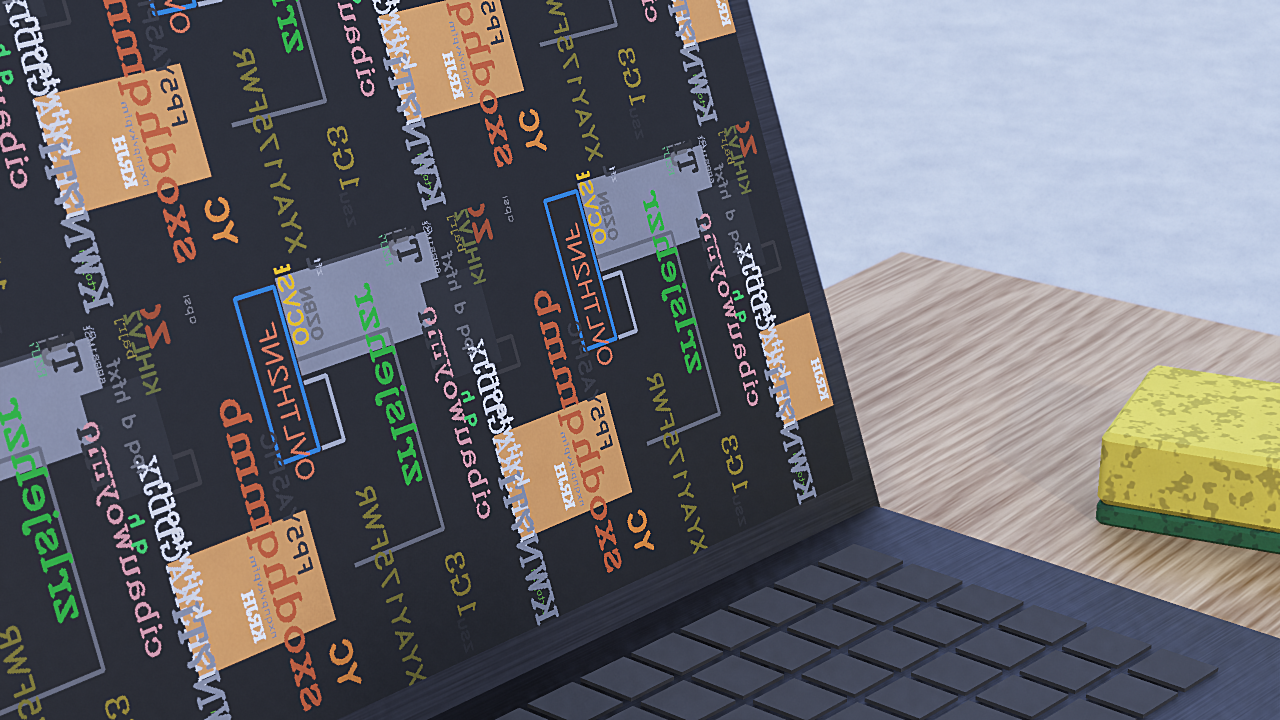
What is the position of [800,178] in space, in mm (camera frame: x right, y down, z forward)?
(175, -198, 3380)

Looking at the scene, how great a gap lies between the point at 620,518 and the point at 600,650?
0.119ft

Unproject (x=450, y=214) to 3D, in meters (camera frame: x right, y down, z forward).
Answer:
(-0.046, -0.035, 0.749)

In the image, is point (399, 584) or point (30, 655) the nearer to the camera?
point (30, 655)

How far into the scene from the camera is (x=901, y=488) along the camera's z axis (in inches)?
35.32

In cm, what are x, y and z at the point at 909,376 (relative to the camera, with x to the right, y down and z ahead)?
(8.6, 0.5, 98.6)

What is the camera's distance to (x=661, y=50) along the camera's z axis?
0.81 meters

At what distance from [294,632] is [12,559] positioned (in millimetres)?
77

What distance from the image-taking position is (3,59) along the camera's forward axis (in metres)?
0.66

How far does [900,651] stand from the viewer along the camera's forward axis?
2.505 ft

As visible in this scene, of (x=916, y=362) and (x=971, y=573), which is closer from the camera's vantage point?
(x=971, y=573)

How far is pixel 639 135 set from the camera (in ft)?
2.63

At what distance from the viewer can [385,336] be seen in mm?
729

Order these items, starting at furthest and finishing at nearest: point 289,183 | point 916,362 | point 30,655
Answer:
1. point 916,362
2. point 289,183
3. point 30,655

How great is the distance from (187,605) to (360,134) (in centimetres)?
12.4

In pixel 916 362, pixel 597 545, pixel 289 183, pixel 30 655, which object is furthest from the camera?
pixel 916 362

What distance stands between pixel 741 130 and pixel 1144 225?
2470 mm

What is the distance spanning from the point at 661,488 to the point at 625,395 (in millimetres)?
26

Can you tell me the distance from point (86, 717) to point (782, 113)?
9.874 ft

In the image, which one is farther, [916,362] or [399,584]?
[916,362]

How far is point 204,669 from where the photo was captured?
679 millimetres

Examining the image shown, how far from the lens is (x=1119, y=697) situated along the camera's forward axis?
742 millimetres

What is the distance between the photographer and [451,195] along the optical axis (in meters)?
0.75
